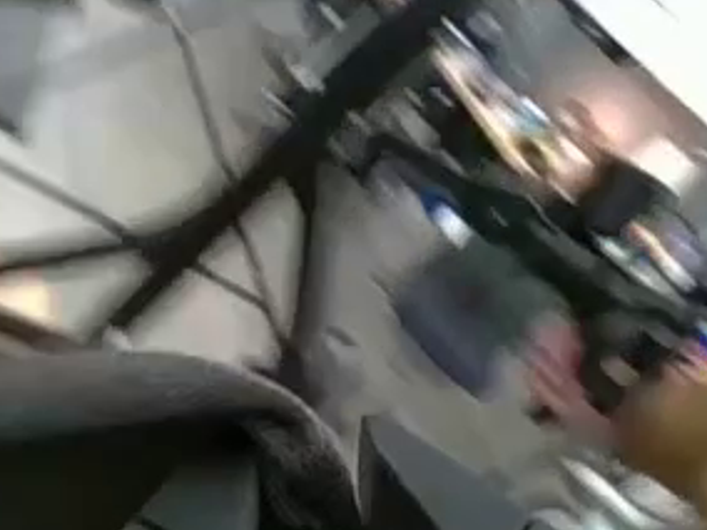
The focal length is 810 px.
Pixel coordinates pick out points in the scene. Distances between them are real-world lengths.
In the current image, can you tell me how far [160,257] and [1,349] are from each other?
0.188 metres

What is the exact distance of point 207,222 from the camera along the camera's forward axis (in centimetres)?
69.9

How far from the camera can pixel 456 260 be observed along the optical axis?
335.6 cm

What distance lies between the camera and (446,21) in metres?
0.639

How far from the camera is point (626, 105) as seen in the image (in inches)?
195.03

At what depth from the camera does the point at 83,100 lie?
127.85 inches

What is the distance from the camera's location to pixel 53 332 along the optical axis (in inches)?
31.36

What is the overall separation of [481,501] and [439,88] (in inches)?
168.89

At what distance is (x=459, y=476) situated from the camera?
0.087 meters

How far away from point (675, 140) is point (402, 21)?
464.1cm

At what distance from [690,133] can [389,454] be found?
5.194m

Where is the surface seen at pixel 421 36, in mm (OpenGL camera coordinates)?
(49, 175, -643)

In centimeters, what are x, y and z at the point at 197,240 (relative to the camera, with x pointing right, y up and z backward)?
(-13.9, 2.2, -70.4)

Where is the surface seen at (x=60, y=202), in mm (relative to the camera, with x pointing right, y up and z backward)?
(-992, 212, -2630)

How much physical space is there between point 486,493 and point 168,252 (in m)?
0.655

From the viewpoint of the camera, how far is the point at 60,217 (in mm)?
2561

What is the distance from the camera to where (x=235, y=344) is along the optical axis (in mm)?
2891
